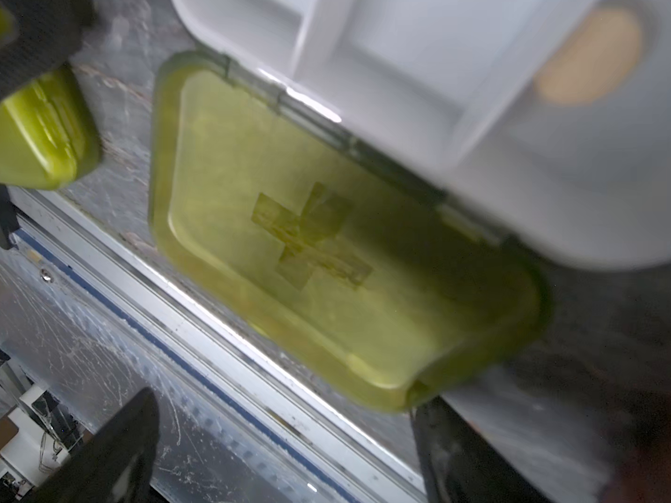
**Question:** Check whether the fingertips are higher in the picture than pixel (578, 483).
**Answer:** yes

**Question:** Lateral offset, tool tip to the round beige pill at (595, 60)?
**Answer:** 0.046 m to the right

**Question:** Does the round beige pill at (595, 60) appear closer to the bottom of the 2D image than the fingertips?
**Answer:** no

